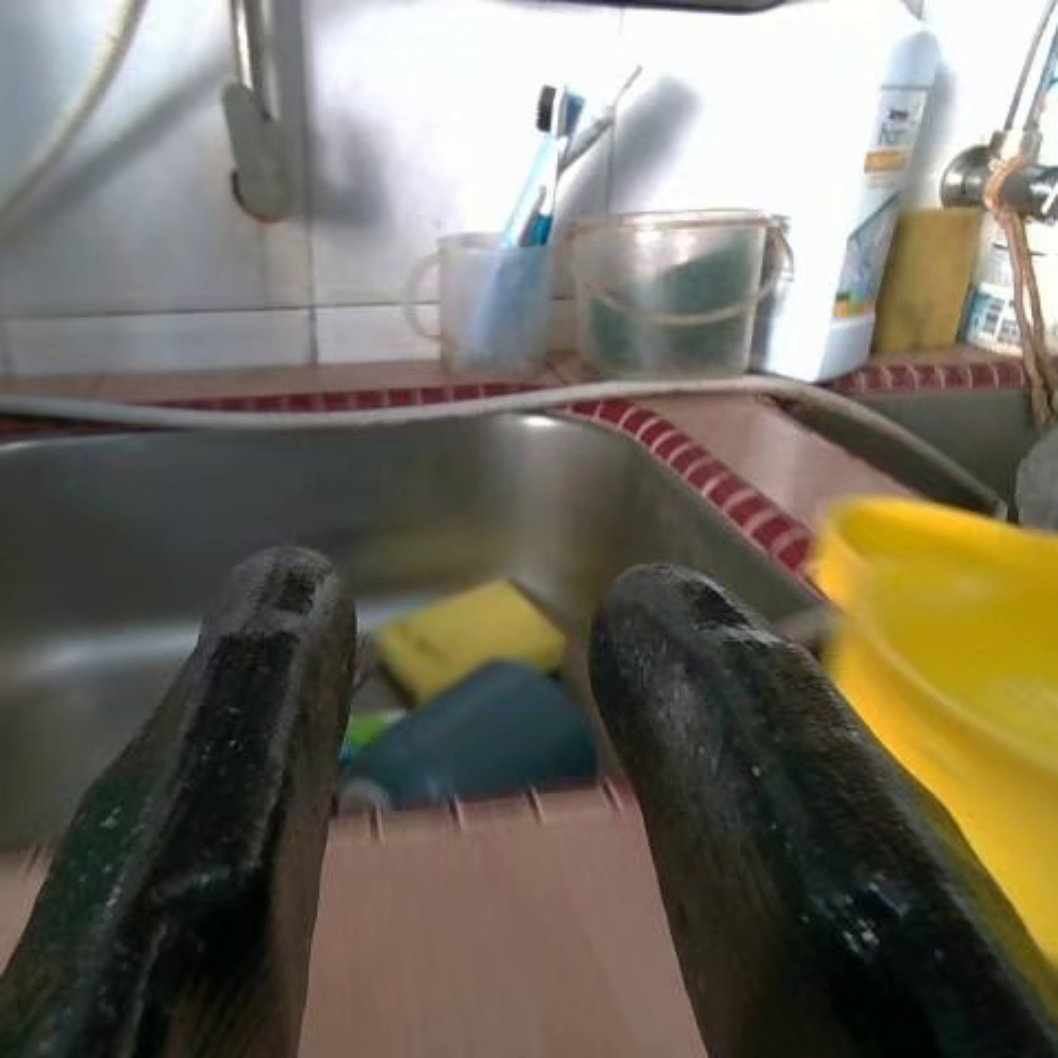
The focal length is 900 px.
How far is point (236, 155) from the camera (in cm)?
44.7
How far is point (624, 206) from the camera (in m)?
0.565
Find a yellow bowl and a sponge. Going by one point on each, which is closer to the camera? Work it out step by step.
Yellow bowl: at (946, 640), depth: about 20.6 cm
Sponge: at (433, 649), depth: about 49.7 cm
Depths: 20.6 < 49.7
Closer to the camera: yellow bowl
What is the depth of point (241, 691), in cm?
6.9
